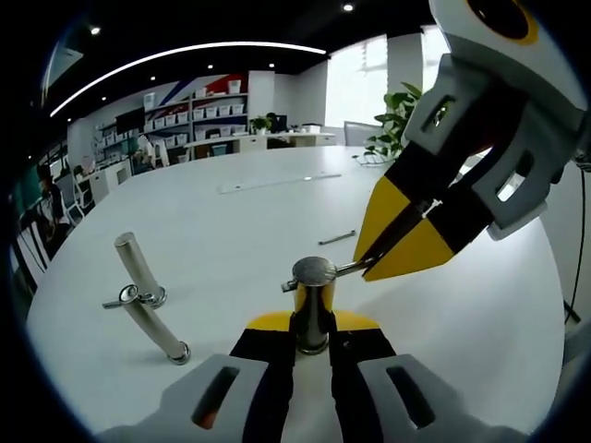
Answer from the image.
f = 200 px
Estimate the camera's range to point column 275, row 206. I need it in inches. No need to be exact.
12 inches

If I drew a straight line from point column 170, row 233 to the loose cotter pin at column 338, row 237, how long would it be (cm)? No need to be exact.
23 centimetres

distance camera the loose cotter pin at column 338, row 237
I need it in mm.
225 millimetres

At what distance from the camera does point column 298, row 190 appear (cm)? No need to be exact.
37 centimetres

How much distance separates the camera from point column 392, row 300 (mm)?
144 millimetres

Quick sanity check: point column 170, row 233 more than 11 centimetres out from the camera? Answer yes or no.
Yes

